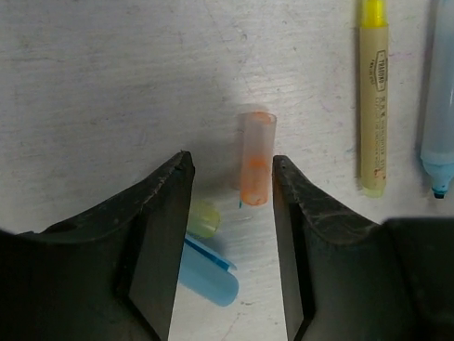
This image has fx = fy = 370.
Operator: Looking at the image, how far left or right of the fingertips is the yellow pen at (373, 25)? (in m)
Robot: right: 0.056
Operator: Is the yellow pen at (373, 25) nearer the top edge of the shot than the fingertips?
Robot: yes
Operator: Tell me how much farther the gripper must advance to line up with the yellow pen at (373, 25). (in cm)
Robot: 3.7
